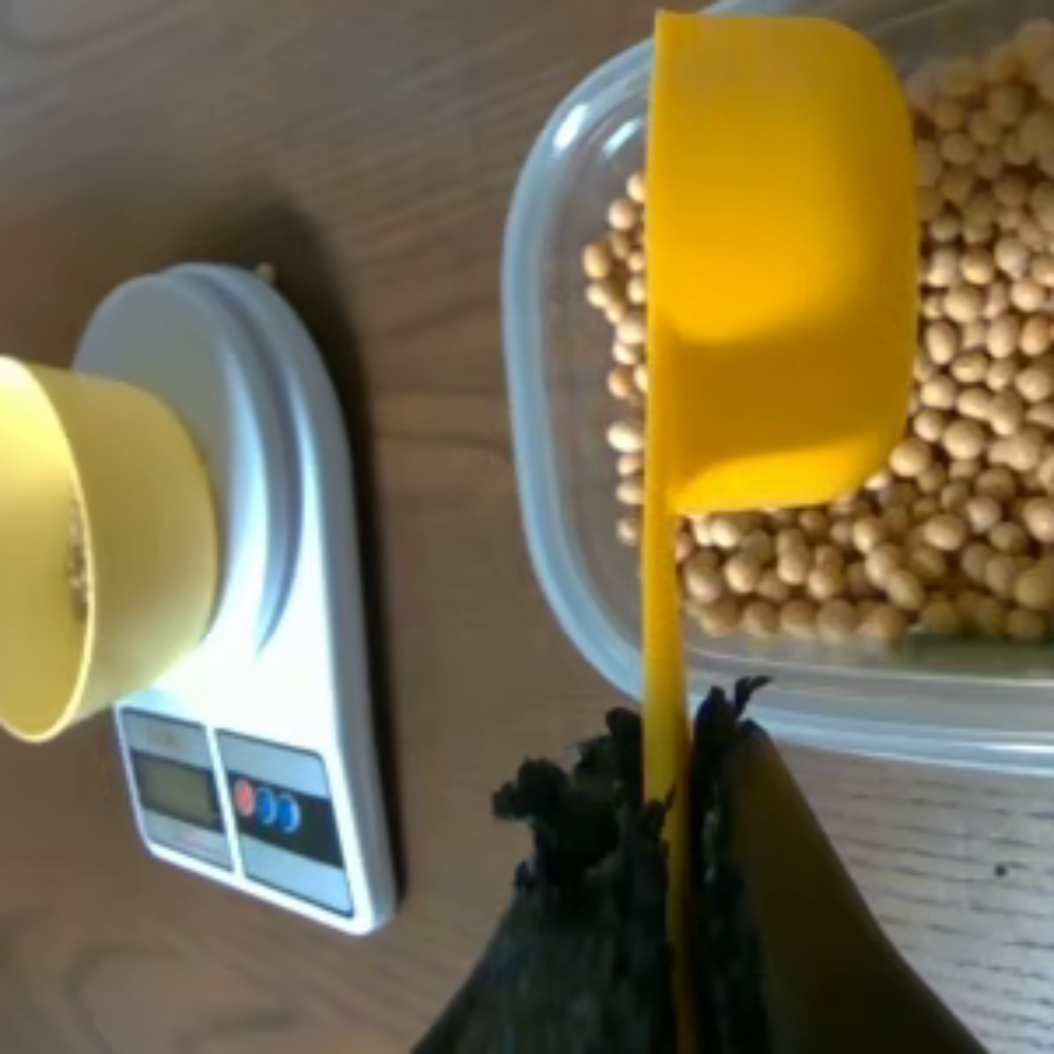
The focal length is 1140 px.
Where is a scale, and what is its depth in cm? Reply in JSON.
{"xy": [246, 737], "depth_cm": 38.1}
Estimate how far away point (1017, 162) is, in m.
0.178
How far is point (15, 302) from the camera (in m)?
0.547
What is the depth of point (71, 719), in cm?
32.8
